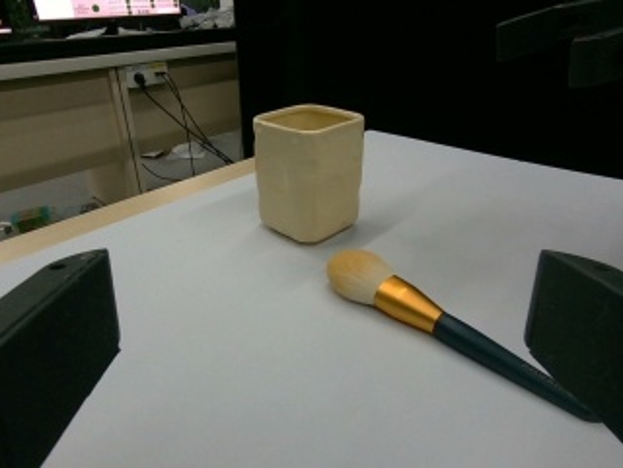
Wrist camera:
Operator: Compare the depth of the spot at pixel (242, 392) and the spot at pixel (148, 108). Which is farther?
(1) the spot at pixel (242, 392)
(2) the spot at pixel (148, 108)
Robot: 2
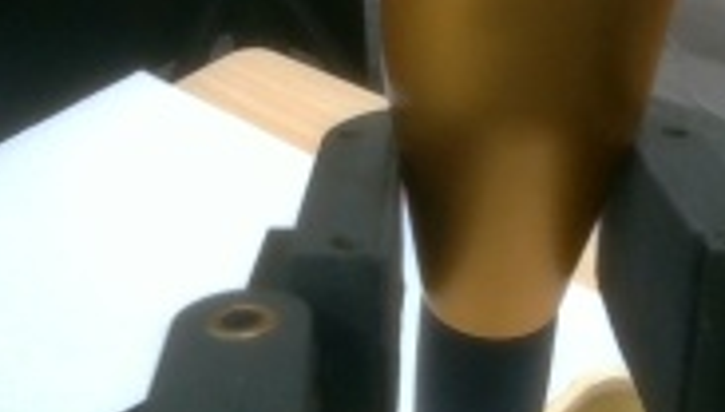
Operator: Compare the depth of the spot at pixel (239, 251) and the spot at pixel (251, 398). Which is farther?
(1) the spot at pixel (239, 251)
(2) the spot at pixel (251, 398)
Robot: 1
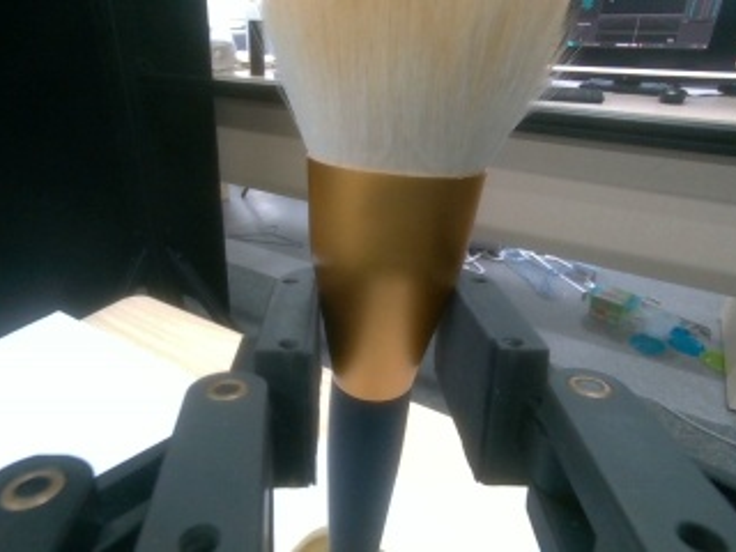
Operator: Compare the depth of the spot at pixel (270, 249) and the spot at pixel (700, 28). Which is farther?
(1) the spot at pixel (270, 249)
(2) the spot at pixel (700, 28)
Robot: 1
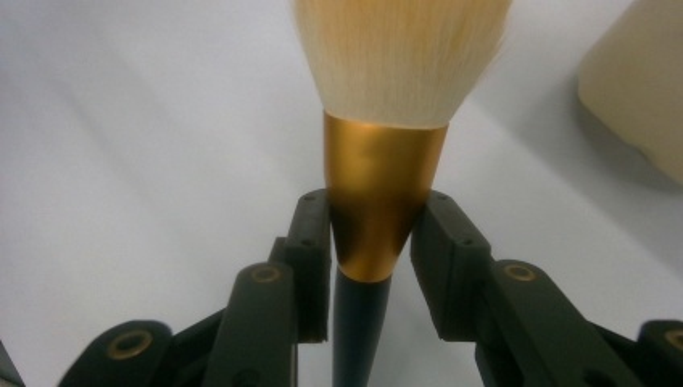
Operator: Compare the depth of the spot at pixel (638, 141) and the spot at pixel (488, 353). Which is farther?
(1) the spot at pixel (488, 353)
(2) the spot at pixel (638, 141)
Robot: 2
